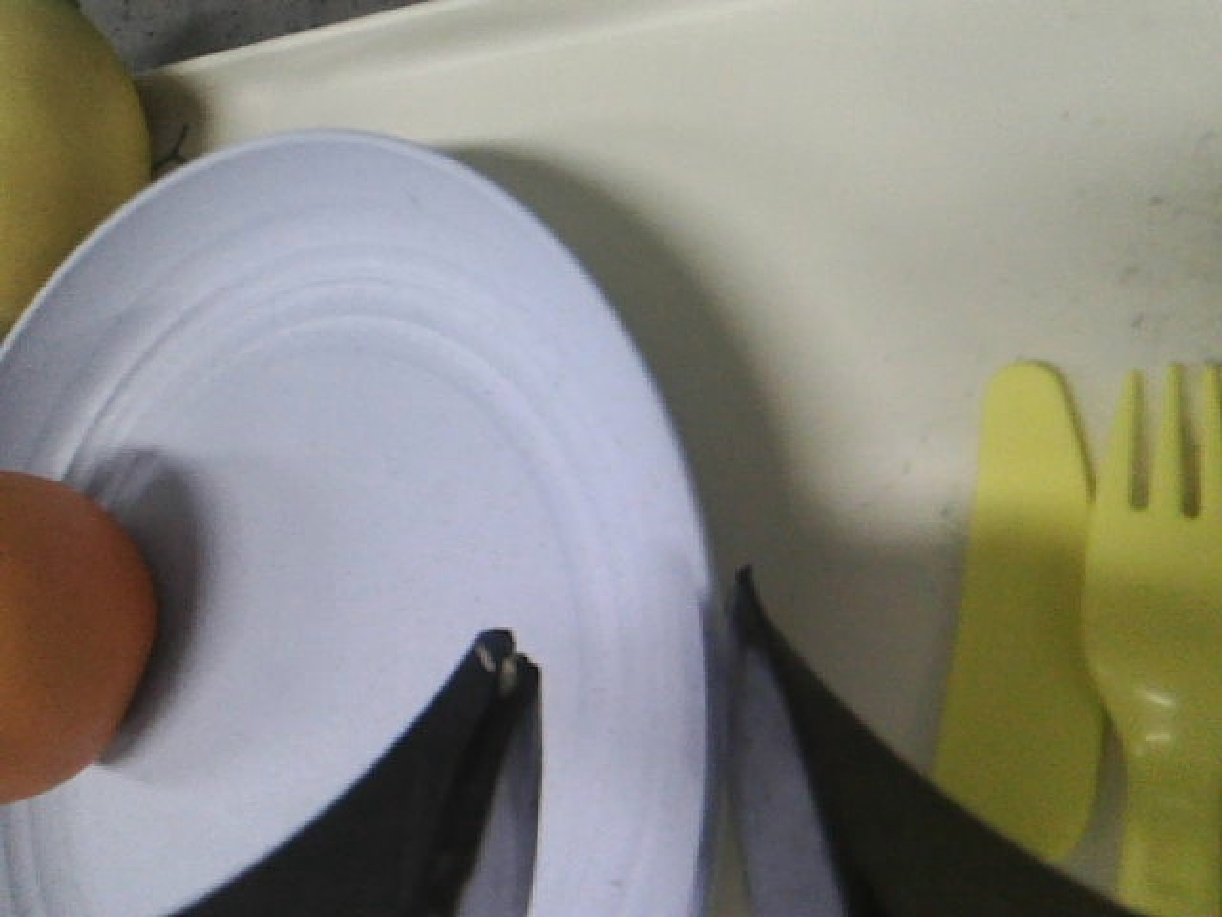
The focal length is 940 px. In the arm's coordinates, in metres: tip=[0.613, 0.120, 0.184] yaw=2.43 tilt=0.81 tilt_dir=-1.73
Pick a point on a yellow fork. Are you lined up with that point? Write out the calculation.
Yellow fork: at (1152, 591)
Spot straight below the gripper: (722, 699)
Offset right in the image ≈ 0.057 m
Offset up in the image ≈ 0.014 m
Image right, in the arm's axes = (cos(yaw), sin(yaw)) = (cos(2.43), sin(2.43)) = (-0.757, 0.653)
Image up, in the arm's axes = (-sin(yaw), cos(yaw)) = (-0.653, -0.757)
Move = offset right · image right + offset up · image up = 0.057 · (-0.757, 0.653) + 0.014 · (-0.653, -0.757) = (-0.052, 0.027) m
Goal = tip + move = (0.613, 0.120) + (-0.052, 0.027) = (0.561, 0.147) m
Length of the move = √((-0.052)² + 0.027²) = 0.059 m
Lined up (within 0.02 m)? 0.059 ≥ 0.02, so no
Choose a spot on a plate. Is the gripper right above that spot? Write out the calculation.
Plate: at (367, 419)
Spot straight below the gripper: (722, 699)
Offset right in the image ≈ -0.083 m
Offset up in the image ≈ 0.061 m
Image right, in the arm's axes = (cos(yaw), sin(yaw)) = (cos(2.43), sin(2.43)) = (-0.757, 0.653)
Image up, in the arm's axes = (-sin(yaw), cos(yaw)) = (-0.653, -0.757)
Move = offset right · image right + offset up · image up = -0.083 · (-0.757, 0.653) + 0.061 · (-0.653, -0.757) = (0.023, -0.100) m
Goal = tip + move = (0.613, 0.120) + (0.023, -0.100) = (0.636, 0.020) m
Length of the move = √(0.023² + (-0.100)²) = 0.103 m
Lined up (within 0.02 m)? 0.103 ≥ 0.02, so no
